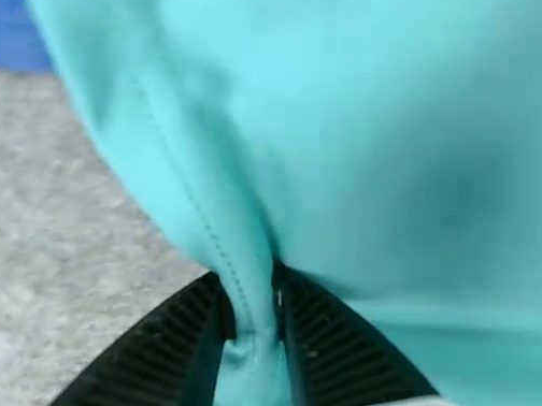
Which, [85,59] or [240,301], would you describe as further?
[240,301]

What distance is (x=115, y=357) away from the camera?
9.1cm

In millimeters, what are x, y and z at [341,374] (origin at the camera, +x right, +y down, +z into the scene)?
(12, 30, 88)

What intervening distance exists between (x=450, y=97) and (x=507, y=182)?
0.081 ft

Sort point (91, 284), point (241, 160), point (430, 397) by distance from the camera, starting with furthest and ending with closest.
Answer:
point (91, 284)
point (241, 160)
point (430, 397)

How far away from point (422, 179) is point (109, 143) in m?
0.068

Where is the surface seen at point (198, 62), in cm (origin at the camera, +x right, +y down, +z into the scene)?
(-1.4, -2.8, 9.5)

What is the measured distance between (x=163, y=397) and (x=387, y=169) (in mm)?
63

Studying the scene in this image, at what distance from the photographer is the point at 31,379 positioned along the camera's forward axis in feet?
0.476

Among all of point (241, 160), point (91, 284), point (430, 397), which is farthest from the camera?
point (91, 284)

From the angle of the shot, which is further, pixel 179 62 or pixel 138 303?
pixel 138 303

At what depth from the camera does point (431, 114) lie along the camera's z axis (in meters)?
0.099

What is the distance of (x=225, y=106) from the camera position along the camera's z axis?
0.100 meters

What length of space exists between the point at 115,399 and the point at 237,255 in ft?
0.134

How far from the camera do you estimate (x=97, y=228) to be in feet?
0.388

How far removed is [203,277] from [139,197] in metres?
0.024

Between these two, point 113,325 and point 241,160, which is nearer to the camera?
point 241,160

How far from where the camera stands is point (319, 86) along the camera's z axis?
0.096m

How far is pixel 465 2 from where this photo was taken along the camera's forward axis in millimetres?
88

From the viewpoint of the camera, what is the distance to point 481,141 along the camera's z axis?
102 millimetres

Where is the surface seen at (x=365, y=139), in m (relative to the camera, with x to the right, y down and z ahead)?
(0.020, -0.013, 0.102)

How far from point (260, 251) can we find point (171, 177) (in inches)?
1.11

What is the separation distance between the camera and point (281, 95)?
0.098 meters
